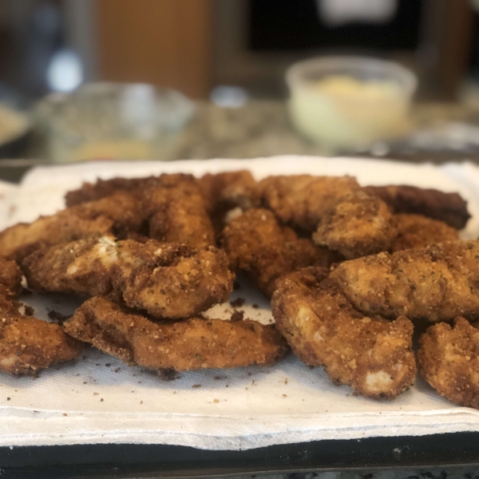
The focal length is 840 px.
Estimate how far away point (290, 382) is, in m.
0.500
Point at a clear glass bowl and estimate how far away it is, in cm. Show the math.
Position in the image: (112, 122)
Edge pixels: (40, 127), (191, 116)
Apparent span = √((191 − 40)² + (127 − 116)²) = 151 px
Actual span ≈ 19.0 cm
Depth = focal length × actual span ÷ apparent span = 840 × 19.0 ÷ 151 = 105.7 cm
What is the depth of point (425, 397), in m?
0.486
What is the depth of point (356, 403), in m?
0.482
